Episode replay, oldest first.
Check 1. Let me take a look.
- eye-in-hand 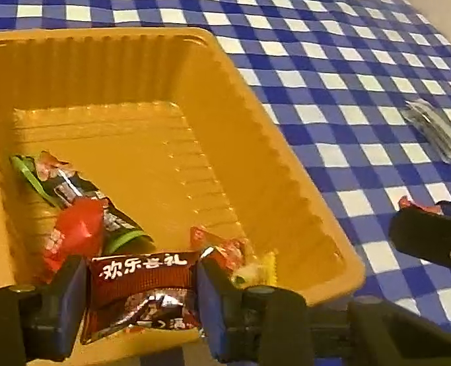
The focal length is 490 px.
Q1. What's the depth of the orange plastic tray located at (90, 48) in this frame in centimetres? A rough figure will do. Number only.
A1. 38

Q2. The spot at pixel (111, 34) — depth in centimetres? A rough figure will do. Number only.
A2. 39

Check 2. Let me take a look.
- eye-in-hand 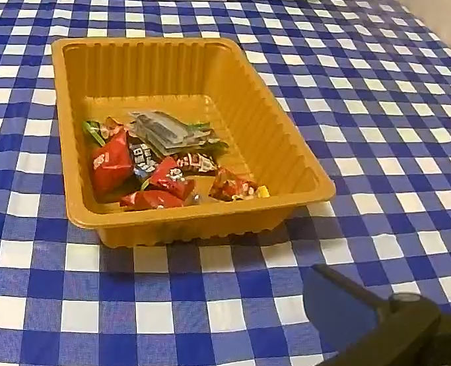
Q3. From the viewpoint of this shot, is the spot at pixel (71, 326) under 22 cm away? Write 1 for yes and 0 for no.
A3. 0

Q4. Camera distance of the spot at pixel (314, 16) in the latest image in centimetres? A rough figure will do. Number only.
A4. 80

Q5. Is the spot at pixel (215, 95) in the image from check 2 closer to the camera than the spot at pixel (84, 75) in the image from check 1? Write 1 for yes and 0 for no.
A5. 0

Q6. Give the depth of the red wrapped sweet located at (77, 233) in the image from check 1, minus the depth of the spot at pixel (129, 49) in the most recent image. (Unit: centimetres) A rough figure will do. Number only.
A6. -25

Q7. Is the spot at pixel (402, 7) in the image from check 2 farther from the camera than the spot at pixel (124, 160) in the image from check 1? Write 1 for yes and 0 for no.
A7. 1

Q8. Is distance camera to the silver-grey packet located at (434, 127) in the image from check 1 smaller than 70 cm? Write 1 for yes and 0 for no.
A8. 1

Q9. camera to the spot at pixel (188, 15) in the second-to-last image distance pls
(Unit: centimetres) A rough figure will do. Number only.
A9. 55

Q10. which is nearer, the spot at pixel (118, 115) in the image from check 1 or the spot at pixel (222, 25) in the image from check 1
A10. spot at pixel (118, 115) in the image from check 1

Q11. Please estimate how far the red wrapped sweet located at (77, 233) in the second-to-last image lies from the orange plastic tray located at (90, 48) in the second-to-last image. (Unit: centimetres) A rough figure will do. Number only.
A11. 18

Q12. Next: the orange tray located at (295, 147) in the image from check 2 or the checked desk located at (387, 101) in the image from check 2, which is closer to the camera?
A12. orange tray

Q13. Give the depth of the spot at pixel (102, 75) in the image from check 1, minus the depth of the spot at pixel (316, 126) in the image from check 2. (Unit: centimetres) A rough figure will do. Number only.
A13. -16

